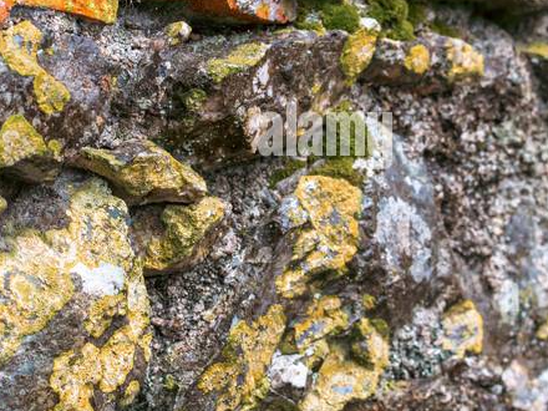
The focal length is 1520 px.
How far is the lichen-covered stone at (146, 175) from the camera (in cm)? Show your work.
Endpoints: (69, 158), (207, 193)
Actual size ≈ 24.0 cm
Size in the image = √((207 - 69)² + (193 - 158)²) = 142 px
Depth = focal length × actual size / size in the image = 1520 × 24.0 / 142 = 256.9 cm
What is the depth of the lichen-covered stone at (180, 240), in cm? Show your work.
Endpoints: (133, 230), (229, 210)
Actual size ≈ 16.9 cm
Size in the image = √((229 - 133)² + (230 - 210)²) = 98 px
Depth = focal length × actual size / size in the image = 1520 × 16.9 / 98 = 262.1 cm
